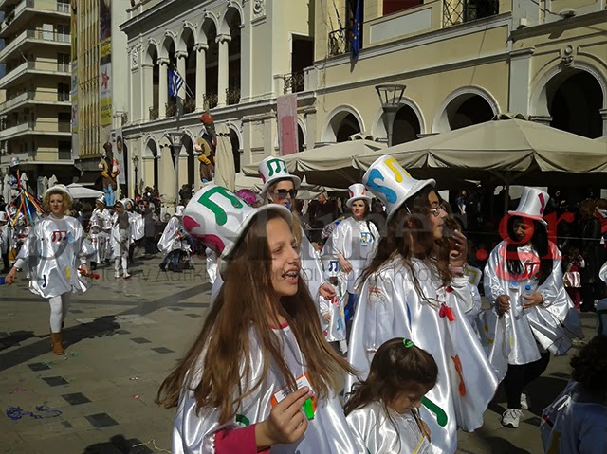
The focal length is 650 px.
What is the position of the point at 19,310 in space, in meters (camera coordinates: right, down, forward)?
(-4.79, 1.41, 10.91)

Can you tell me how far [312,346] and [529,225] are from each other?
3.85 meters

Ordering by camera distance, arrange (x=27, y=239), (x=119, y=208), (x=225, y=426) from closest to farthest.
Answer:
1. (x=225, y=426)
2. (x=27, y=239)
3. (x=119, y=208)

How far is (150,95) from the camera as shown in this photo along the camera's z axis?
1527 inches

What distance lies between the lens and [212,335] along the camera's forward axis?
2.19m

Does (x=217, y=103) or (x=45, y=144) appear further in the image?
(x=45, y=144)

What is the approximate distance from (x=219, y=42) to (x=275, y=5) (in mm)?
4911

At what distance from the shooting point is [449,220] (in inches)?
180

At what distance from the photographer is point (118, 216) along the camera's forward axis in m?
15.9

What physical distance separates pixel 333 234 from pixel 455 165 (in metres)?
2.23

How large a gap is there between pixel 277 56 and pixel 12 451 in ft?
73.9

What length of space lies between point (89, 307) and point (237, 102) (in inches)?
761

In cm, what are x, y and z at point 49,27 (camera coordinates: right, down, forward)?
(-2448, -1922, 6244)

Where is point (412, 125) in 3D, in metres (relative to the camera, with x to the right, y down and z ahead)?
(3.65, -3.41, 21.75)

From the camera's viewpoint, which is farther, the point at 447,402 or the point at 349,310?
the point at 349,310

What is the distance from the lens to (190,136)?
32750 mm

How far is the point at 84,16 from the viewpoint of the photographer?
53.9 metres

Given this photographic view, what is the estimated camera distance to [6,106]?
70.2m

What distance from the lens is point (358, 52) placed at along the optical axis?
20656mm

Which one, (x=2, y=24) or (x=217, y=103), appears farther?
(x=2, y=24)

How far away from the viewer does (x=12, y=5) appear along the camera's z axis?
227 ft

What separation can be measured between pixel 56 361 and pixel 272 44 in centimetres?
2015

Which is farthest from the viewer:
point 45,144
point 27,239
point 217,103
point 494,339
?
point 45,144
